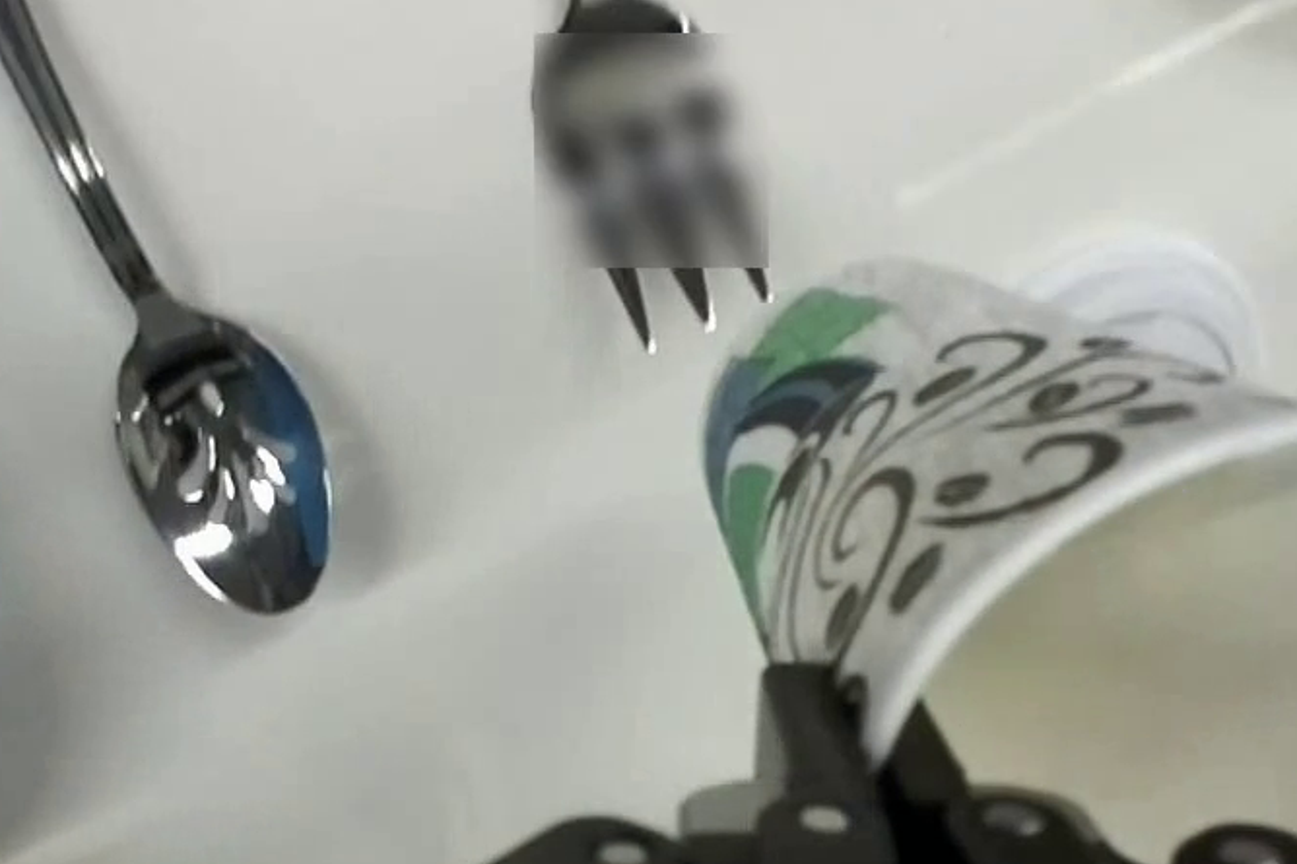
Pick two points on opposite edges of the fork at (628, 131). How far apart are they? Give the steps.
Actual size ≈ 4.3 cm
Edge pixels: (547, 162), (722, 97)
Apparent size = √((722 - 547)² + (162 - 97)²) = 187 px
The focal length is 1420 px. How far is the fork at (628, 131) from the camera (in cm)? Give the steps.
Distance = focal length × actual size / apparent size = 1420 × 4.3 / 187 = 32.7 cm
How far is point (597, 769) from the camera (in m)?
0.431
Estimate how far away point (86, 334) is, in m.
0.341
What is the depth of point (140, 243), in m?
0.332
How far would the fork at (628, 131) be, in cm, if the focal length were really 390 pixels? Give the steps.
Distance = focal length × actual size / apparent size = 390 × 4.3 / 187 = 9.0 cm
